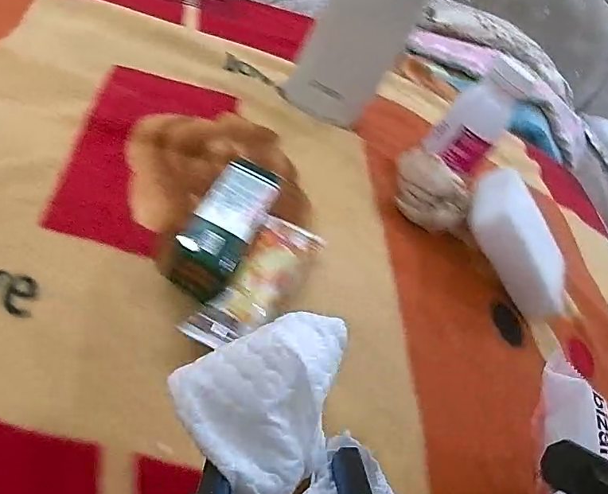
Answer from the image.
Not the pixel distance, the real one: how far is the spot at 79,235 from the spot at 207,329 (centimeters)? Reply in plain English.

Around 7.1 cm, point to point.

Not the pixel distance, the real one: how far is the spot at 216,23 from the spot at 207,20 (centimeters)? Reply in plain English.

Around 0.8 cm, point to point.

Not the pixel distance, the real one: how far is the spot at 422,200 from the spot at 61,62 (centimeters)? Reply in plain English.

Around 24.0 cm, point to point.

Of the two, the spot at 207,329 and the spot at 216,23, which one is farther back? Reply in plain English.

I'd go with the spot at 216,23.

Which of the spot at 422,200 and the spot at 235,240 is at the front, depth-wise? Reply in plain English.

The spot at 235,240 is closest.

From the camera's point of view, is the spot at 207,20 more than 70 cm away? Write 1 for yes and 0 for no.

0

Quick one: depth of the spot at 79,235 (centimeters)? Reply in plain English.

Estimated at 19.4 cm.

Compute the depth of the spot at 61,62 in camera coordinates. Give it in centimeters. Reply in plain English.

It's about 26.8 cm away.

